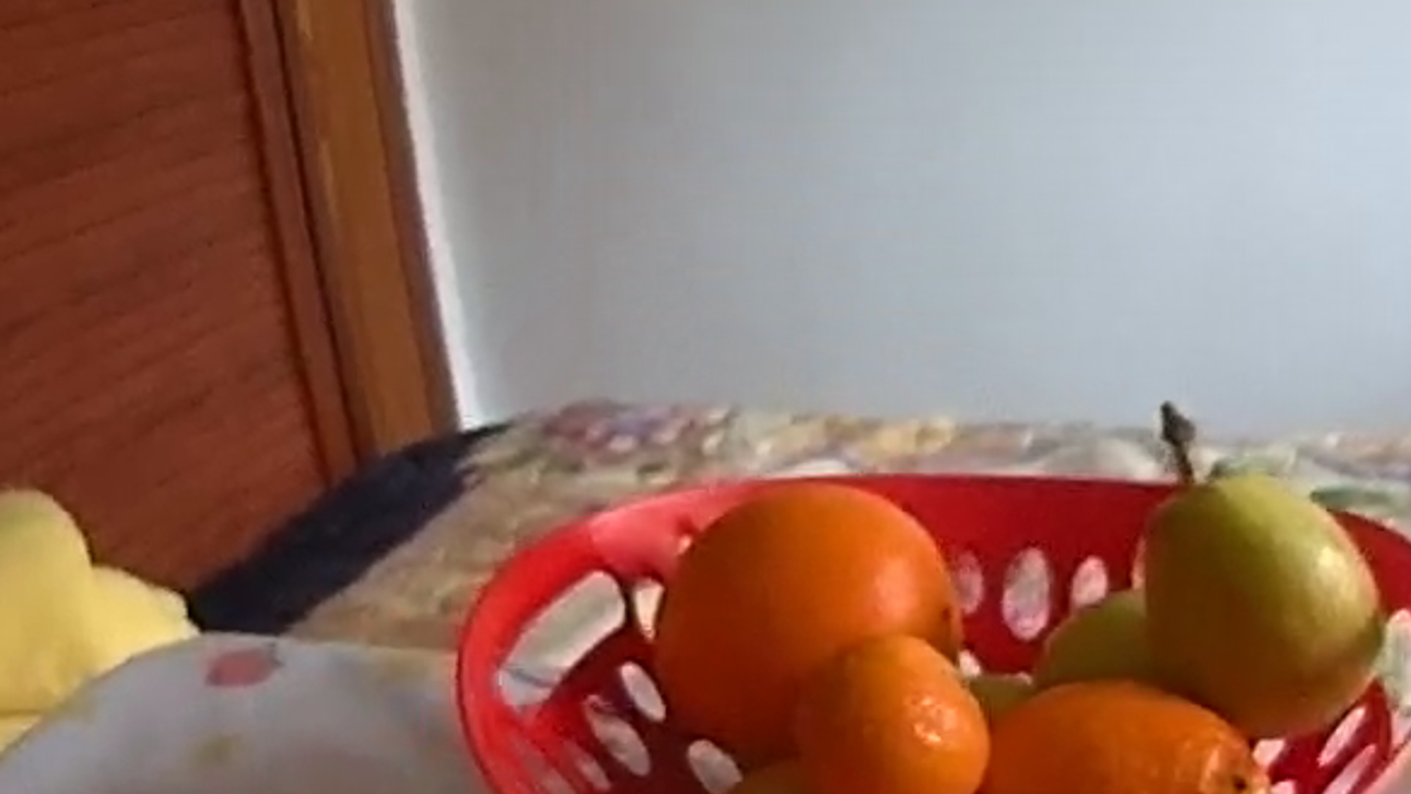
Query: If you stood facing the lens, would the large round orange at (787, 578) be on your right compared to the pear at (1255, 590)?
Result: Yes.
Query: Turning the picture a quarter turn clockwise, is the pear at (1255, 590) then below or above the large round orange at (787, 578)?
Result: Below.
